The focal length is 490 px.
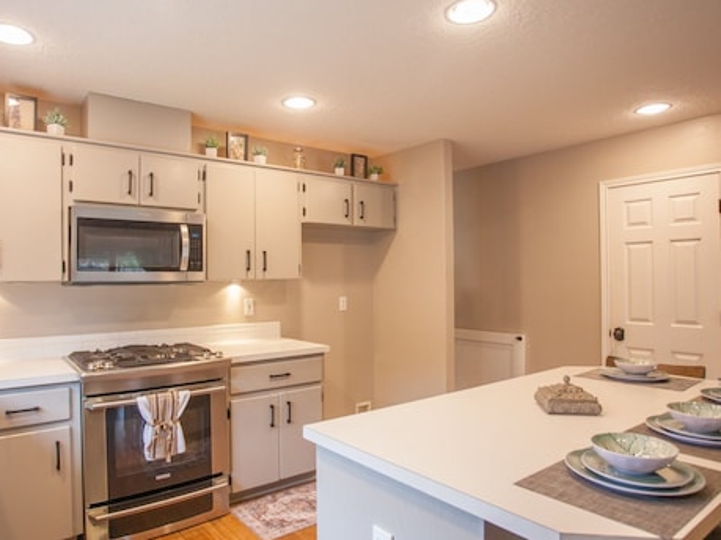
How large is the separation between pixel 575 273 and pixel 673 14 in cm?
229

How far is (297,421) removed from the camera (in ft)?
10.2

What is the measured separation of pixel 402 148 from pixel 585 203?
4.81 ft

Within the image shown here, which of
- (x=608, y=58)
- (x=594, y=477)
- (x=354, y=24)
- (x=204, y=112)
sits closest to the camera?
(x=594, y=477)

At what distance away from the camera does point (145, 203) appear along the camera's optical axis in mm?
2749

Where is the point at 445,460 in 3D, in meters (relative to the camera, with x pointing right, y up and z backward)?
(0.20, -0.47, -1.23)

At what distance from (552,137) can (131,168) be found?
116 inches

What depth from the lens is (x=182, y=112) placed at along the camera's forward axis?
2940 millimetres

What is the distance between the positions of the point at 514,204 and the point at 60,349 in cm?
365

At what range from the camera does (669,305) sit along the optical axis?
3.57 metres

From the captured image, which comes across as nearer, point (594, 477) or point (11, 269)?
point (594, 477)

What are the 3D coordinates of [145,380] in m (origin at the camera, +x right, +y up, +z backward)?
(-1.10, -0.57, -2.42)

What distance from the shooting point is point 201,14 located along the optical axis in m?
1.87

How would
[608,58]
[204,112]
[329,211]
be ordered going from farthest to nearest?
[329,211] → [204,112] → [608,58]

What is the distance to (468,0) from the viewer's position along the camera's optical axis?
73.4 inches

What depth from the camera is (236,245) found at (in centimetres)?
314

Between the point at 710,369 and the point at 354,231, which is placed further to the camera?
the point at 354,231

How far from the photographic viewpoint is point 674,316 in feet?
11.7

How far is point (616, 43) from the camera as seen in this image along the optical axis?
2269 millimetres

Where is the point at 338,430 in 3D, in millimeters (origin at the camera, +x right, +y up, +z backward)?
(-69, -475, -1443)

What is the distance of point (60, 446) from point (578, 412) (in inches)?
88.3

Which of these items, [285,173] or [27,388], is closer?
[27,388]

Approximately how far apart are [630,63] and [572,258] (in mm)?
1838
